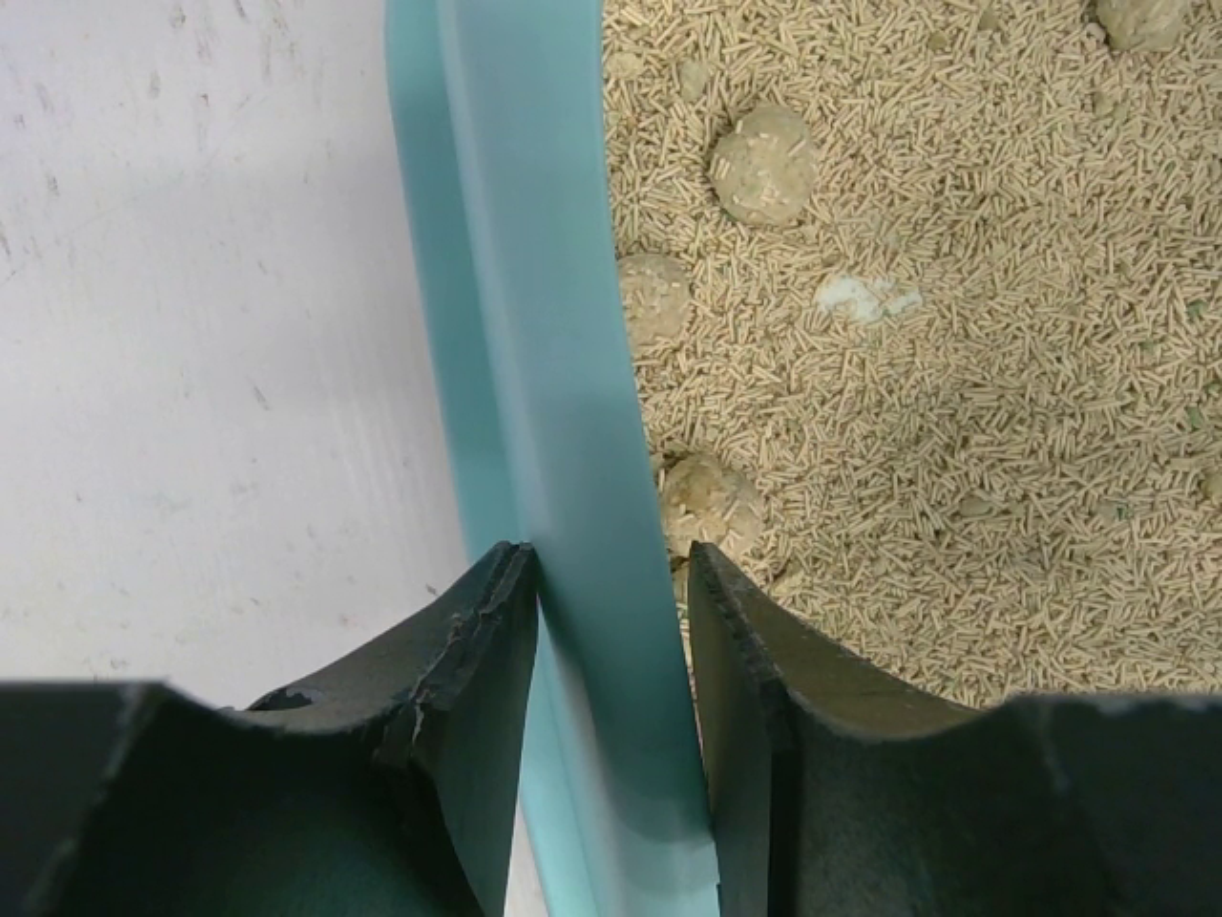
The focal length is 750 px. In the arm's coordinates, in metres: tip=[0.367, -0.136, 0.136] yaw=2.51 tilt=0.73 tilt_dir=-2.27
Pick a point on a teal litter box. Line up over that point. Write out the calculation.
Teal litter box: at (493, 81)
Going straight down, the gripper lands at: (612, 556)
Gap right in the picture: about -0.017 m
Gap up in the picture: about 0.074 m
Picture right, in the arm's axes = (cos(yaw), sin(yaw)) = (cos(2.51), sin(2.51)) = (-0.807, 0.590)
Picture up, in the arm's axes = (-sin(yaw), cos(yaw)) = (-0.590, -0.807)
Move = gap right * picture right + gap up * picture up = -0.017 * (-0.807, 0.590) + 0.074 * (-0.590, -0.807) = (-0.030, -0.070) m
Goal = tip + move = (0.367, -0.136) + (-0.030, -0.070) = (0.337, -0.206) m
Distance to move = sqrt((-0.030)^2 + (-0.070)^2) = 0.076 m
Already lined up (within 0.02 m)? 0.076 >= 0.02, so no
